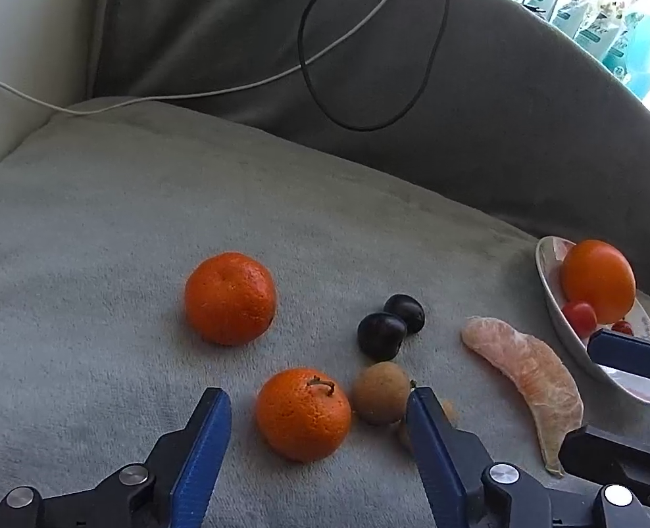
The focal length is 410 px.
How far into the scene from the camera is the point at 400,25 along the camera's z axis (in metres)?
0.28

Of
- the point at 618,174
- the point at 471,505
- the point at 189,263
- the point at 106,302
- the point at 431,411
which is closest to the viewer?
the point at 471,505

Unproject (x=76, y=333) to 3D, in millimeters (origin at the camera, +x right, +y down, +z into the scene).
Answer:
(-105, 28, 146)

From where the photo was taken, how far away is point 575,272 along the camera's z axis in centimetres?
29.0

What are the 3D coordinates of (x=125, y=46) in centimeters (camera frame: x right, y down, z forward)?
(-16.2, -18.3, 27.0)

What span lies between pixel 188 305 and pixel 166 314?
0.02 metres

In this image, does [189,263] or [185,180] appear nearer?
[189,263]

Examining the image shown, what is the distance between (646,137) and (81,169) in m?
0.52

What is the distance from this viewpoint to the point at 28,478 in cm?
9.7

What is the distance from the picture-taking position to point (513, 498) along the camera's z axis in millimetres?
64

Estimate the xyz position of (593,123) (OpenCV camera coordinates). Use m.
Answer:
(0.264, -0.143, 0.320)

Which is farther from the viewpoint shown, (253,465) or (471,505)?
(253,465)

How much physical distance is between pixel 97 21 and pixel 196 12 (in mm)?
84

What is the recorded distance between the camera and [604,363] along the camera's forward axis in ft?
0.55

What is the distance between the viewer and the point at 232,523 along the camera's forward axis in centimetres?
11.6

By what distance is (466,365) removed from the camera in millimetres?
216

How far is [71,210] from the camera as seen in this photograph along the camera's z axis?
0.626 feet

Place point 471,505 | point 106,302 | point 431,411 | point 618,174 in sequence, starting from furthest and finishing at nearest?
point 618,174 > point 106,302 > point 431,411 > point 471,505

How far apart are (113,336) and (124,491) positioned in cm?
10.2

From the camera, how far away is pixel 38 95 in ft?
0.73

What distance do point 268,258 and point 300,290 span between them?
2.6 centimetres

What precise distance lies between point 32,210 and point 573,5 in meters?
0.87

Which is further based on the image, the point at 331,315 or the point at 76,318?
the point at 331,315
